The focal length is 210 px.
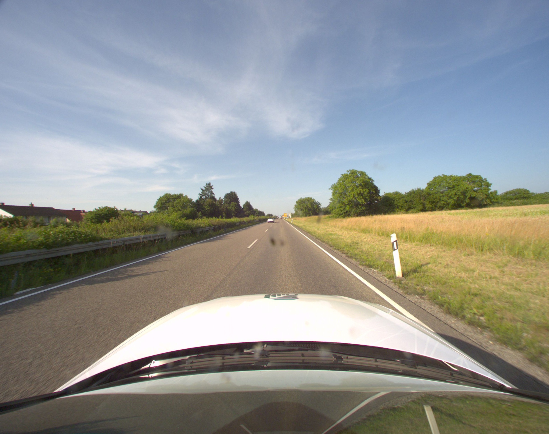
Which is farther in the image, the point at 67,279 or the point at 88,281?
the point at 67,279

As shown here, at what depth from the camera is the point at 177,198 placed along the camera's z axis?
71606 millimetres

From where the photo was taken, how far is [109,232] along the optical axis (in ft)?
33.2

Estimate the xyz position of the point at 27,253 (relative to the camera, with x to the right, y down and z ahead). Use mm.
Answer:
(-6479, 966, 5313)

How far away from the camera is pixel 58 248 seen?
5974 millimetres

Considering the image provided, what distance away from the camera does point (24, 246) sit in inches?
208

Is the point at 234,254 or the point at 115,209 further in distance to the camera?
the point at 115,209

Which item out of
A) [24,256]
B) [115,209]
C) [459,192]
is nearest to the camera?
[24,256]

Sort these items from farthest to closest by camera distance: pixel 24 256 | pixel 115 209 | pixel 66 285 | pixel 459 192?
pixel 459 192, pixel 115 209, pixel 24 256, pixel 66 285

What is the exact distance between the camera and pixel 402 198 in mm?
53535

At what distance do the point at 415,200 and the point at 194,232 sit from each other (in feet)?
184

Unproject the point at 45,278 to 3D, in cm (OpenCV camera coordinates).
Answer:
(-581, 156, 512)

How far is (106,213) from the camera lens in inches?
1176

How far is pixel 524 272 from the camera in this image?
16.6ft

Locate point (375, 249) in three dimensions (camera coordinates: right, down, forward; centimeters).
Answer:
(423, 143, 892)

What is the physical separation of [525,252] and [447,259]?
5.82 ft

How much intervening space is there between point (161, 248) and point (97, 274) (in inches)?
177

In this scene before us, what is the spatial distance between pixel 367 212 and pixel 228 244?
4504cm

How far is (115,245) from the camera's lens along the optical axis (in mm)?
8148

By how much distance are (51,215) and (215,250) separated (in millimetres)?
65729

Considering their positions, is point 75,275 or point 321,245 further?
point 321,245

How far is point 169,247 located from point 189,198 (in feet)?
214

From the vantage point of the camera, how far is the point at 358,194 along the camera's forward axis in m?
48.1
